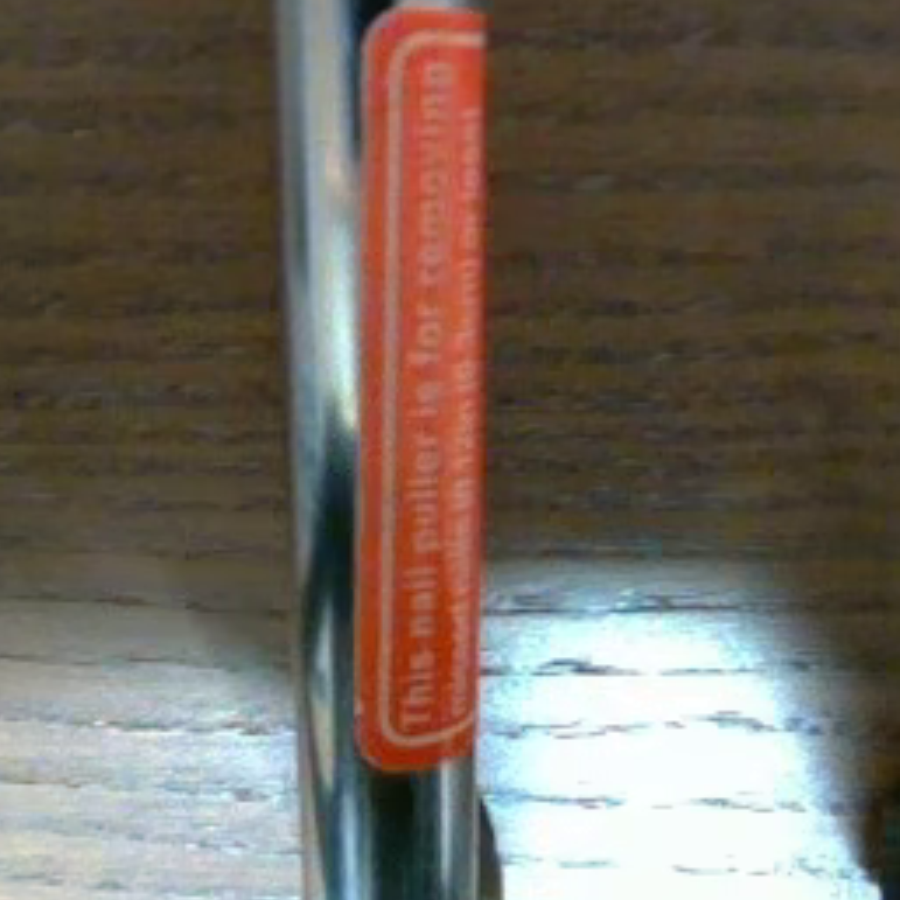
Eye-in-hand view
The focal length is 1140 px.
| distance the long orange-red sticker at (421, 43) to the slim chrome bar at (369, 849) | 1.6 in. |
| the long orange-red sticker at (421, 43) real-world length | 1.5 in. |
| the slim chrome bar at (369, 849) depth from viewpoint | 2.4 in. |
